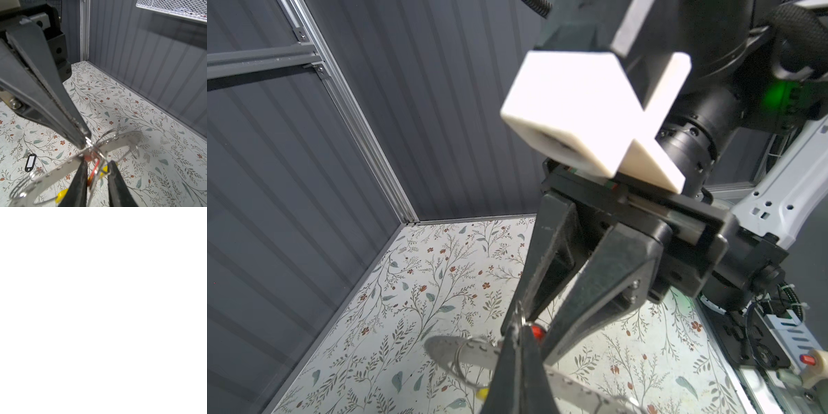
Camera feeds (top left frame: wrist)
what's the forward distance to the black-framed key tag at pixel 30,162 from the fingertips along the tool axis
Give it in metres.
It's 0.173 metres.
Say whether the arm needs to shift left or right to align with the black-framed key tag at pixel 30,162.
Left for the black-framed key tag at pixel 30,162.
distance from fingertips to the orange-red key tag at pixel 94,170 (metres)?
It's 0.013 metres.
